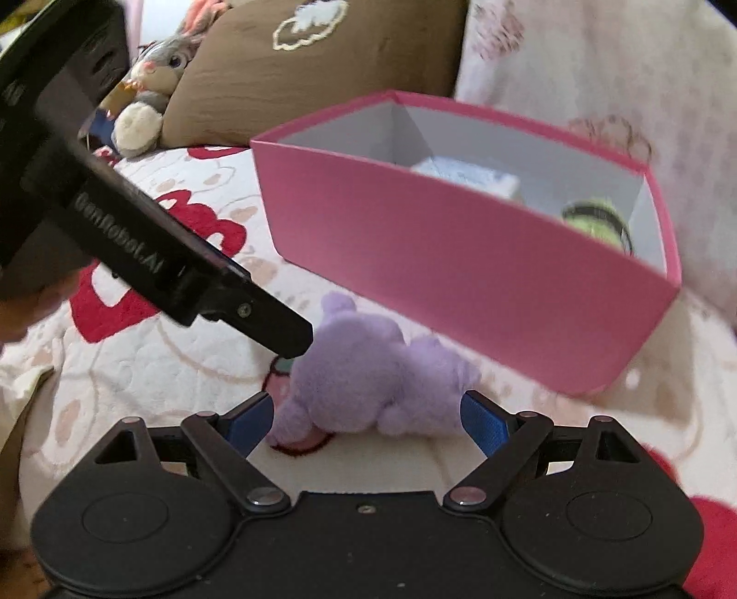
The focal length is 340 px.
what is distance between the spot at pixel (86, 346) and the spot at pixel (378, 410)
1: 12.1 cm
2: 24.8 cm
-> 2
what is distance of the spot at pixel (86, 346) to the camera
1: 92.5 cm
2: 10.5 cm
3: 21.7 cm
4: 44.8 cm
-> 3
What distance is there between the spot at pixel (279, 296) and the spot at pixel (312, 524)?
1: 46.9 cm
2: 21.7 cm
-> 2
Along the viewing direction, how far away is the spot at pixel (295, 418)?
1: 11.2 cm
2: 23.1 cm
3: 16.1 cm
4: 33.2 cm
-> 3
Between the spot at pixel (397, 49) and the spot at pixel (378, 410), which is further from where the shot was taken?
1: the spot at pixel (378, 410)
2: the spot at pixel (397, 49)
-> 2
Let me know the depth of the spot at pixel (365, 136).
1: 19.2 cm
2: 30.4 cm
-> 2
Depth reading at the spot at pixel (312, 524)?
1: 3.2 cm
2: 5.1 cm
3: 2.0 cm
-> 2
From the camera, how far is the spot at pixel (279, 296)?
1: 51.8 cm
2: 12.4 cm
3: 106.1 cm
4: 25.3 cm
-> 4
